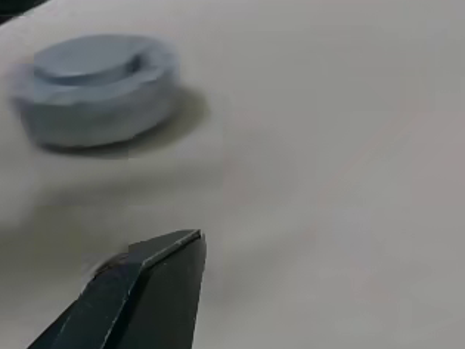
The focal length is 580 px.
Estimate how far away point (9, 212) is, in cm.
26.2
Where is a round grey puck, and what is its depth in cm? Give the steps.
Pixel: (92, 90)
Opposite edges: (12, 105), (179, 77)
Apparent span = sqrt((179 - 12)^2 + (105 - 77)^2) = 169 px
Real span: about 8.6 cm
Depth = focal length * real span / apparent span = 580 * 8.6 / 169 = 29.5 cm
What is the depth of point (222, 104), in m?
0.330
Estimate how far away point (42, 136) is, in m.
0.296
